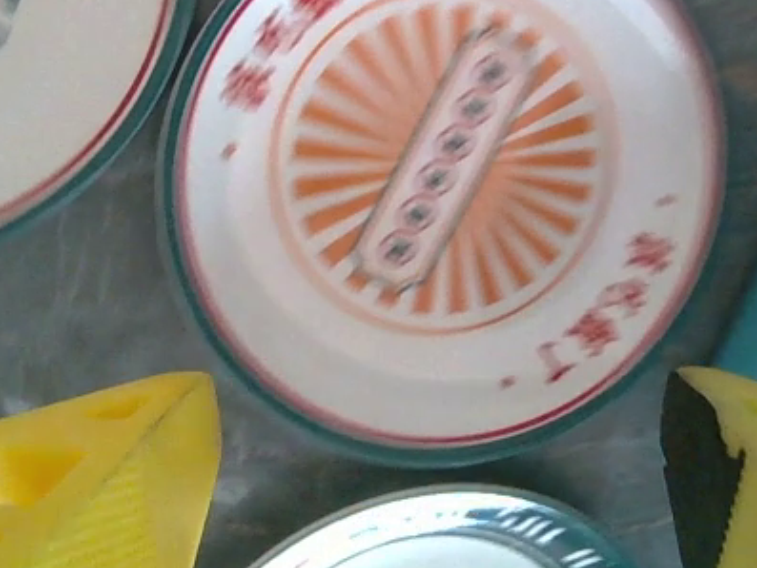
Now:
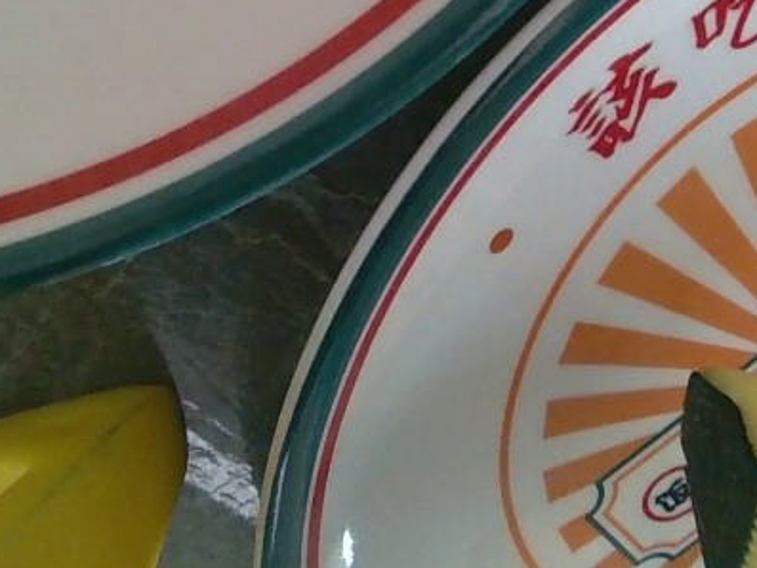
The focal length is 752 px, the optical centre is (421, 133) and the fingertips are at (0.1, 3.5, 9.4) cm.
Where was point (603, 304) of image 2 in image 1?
[300, 166]
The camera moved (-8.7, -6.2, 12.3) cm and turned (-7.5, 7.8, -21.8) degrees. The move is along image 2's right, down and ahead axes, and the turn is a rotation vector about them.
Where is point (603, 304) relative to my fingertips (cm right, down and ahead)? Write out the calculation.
In image 1: (300, 166)
Lens distortion: small
Without the rotation = (300, 166) rotated by (7.5, -7.8, 21.8) degrees = (208, 0)
Shift in x = 208 - 603 = -395 px
Pixels from centre = 208 - 421 = -213 px
Depth = (focal length * move right - pixels from centre * move ahead) / shift = (752 * (-8.7) - (-213) * 12.3) / (-395) = (-6542.4 - (-2619.9)) / (-395) = -3922.5 / (-395) = 9.9 cm
Right of the camera = (x - centre x) * depth / focal length = (603 - 421) * 9.9 / 752 = 2.4 cm
Down from the camera = (y - centre y) * depth / focal length = (304 - 133) * 9.9 / 752 = 2.3 cm
Offset = (right, down, depth) - fingertips = (2.4, 2.3, 9.9) - (0.1, 3.5, 9.4) = (2.3, -1.2, 0.5) cm
Between the fingers? maybe
